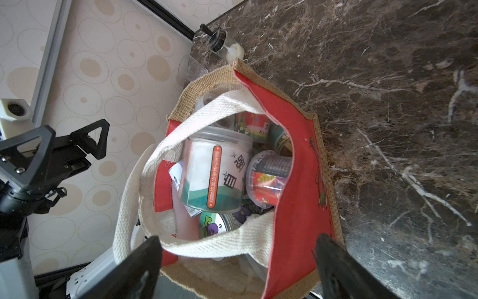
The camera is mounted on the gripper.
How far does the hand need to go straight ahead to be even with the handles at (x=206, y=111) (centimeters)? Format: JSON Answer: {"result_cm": 8.9}
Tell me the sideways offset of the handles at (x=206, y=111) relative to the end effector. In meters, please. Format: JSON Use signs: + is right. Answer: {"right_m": -0.030}
